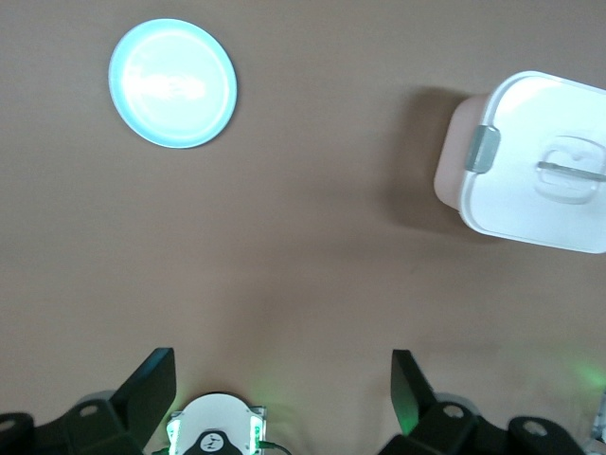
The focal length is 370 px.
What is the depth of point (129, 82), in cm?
54.8
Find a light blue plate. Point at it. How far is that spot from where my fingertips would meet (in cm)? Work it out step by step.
Where the fingertips would meet: pixel (282, 370), depth ≈ 16.4 cm
Light blue plate: pixel (173, 87), depth ≈ 56.4 cm
Ahead = object depth - fingertip depth = 56.4 - 16.4 = 40.0 cm
Right of the fingertips ≈ -19.4 cm
Down from the fingertips ≈ -28.4 cm
Straight-line distance = sqrt(ahead^2 + right^2 + down^2) = sqrt(40.0^2 + (-19.4)^2 + (-28.4)^2) = 52.8 cm
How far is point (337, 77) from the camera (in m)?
0.606
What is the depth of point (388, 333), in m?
0.762
